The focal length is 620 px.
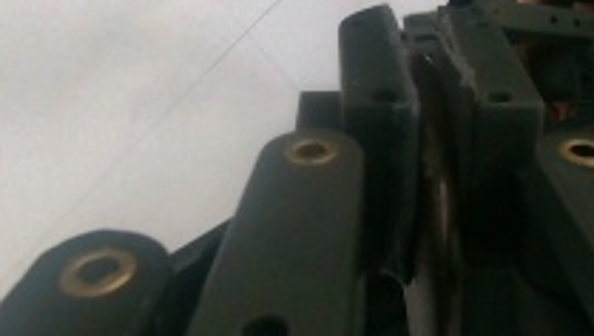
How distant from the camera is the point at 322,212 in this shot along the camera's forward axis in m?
0.072

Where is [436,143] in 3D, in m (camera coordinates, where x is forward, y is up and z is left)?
(0.093, 0.004, -0.022)

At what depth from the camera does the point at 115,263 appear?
0.068m

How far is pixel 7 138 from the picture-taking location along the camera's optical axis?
24.0 cm

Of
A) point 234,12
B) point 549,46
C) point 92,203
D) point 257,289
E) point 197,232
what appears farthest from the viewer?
point 234,12

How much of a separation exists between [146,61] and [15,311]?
0.245m

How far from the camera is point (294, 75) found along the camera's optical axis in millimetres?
363

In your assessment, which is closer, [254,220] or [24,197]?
[254,220]

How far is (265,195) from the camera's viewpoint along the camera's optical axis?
0.076 meters

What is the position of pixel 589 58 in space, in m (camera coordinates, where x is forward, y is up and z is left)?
(0.222, 0.042, -0.112)

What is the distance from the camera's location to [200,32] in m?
0.324

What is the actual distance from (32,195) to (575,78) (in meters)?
0.207

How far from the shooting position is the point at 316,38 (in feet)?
1.284

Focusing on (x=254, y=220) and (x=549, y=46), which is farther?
(x=549, y=46)

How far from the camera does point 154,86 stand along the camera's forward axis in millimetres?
293

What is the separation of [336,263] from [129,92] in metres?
0.236

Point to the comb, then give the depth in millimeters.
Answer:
(436, 206), 89 millimeters

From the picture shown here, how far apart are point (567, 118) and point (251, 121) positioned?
163 mm
